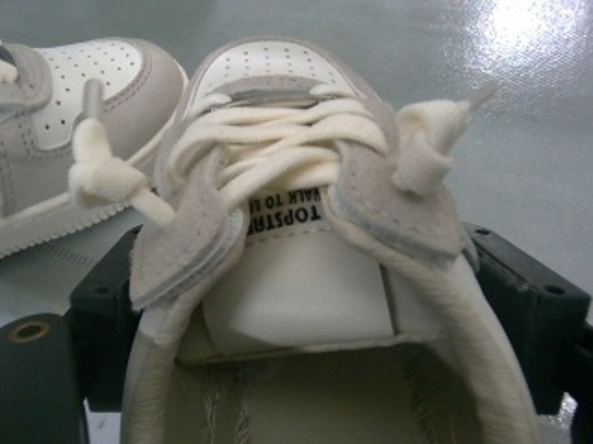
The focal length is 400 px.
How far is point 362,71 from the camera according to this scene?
0.169m

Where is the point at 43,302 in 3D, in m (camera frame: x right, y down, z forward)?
(-0.087, 0.028, 0.132)

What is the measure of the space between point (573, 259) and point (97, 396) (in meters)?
0.133

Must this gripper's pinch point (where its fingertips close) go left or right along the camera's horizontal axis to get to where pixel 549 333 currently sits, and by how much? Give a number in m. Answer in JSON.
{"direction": "right", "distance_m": 0.040}

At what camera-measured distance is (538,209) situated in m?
0.134

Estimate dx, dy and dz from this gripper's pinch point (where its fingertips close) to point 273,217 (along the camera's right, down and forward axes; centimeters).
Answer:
(-0.5, -0.7, -4.7)

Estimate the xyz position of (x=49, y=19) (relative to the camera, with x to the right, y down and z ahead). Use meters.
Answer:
(-0.135, -0.111, 0.209)

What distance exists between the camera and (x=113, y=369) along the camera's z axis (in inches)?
2.60

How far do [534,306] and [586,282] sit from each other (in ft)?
0.232

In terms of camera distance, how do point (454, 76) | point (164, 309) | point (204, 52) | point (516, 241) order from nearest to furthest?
point (164, 309)
point (516, 241)
point (454, 76)
point (204, 52)

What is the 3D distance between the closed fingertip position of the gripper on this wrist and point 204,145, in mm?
53

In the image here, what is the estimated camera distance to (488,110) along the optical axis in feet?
0.506

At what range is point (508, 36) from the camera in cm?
17.0

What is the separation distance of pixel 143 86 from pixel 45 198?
5.3 cm

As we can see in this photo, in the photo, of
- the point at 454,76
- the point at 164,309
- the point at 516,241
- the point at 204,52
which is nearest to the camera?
the point at 164,309

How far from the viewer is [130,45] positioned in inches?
5.87

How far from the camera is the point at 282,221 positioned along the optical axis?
65mm

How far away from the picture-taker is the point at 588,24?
16.9cm

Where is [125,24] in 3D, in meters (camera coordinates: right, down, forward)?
(-0.088, -0.101, 0.200)

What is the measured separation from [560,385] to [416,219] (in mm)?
42

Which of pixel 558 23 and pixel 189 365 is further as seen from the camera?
pixel 558 23

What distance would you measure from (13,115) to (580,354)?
0.479ft

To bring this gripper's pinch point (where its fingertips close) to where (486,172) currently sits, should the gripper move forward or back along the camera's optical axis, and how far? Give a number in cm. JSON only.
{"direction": "forward", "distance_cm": 2.9}

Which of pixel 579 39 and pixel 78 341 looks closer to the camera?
pixel 78 341

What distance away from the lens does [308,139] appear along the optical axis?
6.7 cm
